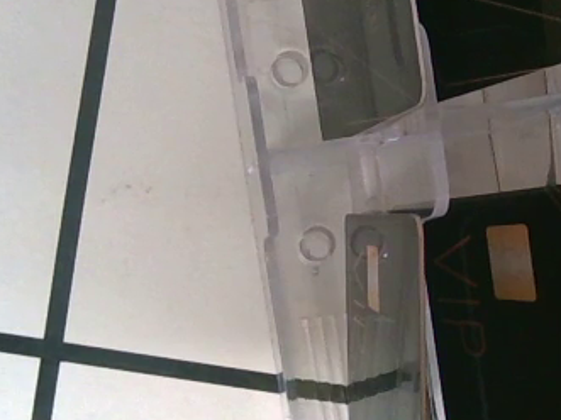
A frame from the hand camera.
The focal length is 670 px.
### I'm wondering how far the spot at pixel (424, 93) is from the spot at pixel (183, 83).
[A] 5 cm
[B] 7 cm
[B]

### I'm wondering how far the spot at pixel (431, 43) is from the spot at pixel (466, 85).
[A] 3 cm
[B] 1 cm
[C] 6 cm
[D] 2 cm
[B]

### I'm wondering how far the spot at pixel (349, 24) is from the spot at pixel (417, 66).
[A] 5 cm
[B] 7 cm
[A]

